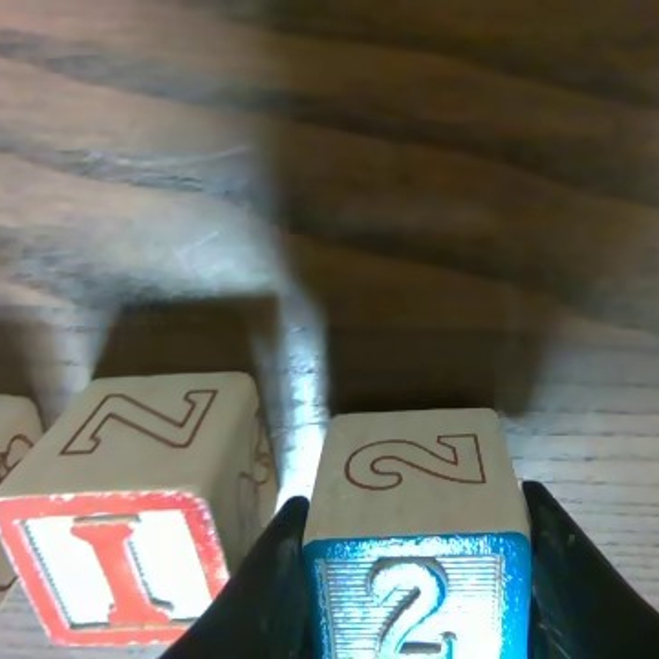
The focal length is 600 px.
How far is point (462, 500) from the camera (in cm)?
8.2
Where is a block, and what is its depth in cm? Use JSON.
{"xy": [416, 528], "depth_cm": 7.8}
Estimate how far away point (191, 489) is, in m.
0.078
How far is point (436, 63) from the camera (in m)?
0.082
